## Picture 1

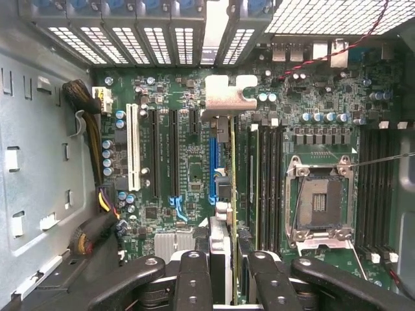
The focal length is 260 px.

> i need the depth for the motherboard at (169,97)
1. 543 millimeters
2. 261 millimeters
2
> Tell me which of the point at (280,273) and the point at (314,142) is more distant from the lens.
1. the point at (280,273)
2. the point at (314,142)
2
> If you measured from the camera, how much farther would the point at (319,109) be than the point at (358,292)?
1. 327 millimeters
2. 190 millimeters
2
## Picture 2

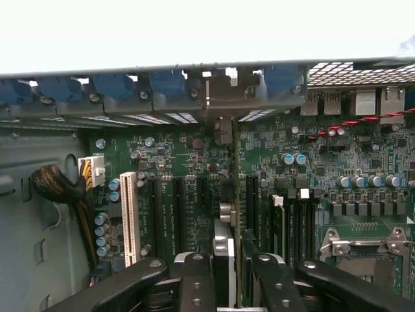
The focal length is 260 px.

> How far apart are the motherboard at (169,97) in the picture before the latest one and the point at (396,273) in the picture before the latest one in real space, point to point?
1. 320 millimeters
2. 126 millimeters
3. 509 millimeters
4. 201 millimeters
1
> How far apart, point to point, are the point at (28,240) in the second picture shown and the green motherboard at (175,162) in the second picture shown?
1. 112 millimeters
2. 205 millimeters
1
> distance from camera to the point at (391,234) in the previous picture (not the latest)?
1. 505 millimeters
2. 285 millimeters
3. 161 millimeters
2
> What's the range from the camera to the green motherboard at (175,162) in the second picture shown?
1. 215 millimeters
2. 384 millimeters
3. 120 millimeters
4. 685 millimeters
1
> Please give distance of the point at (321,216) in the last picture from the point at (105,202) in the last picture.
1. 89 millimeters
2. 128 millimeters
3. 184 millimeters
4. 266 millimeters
3
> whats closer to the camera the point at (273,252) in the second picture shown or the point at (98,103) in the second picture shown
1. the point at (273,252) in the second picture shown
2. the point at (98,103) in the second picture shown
2
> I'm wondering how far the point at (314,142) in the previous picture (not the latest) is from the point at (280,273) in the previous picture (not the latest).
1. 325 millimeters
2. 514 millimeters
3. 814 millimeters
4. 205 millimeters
4
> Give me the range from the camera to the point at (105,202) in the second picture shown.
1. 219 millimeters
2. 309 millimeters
1
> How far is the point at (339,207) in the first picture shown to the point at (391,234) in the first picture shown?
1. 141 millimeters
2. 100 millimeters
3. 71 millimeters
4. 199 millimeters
3
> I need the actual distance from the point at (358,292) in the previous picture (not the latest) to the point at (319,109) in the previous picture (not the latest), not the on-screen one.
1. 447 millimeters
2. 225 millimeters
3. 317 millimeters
2
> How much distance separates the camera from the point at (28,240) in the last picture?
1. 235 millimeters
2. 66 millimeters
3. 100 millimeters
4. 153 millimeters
4
